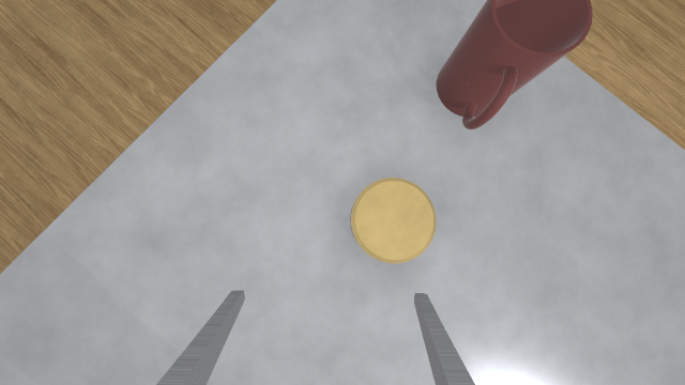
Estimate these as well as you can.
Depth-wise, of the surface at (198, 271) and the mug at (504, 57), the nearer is the mug at (504, 57).
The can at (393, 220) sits 26.2 cm from the camera.
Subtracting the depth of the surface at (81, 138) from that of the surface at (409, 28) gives -63.1 cm.
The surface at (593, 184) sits 30.5 cm from the camera.
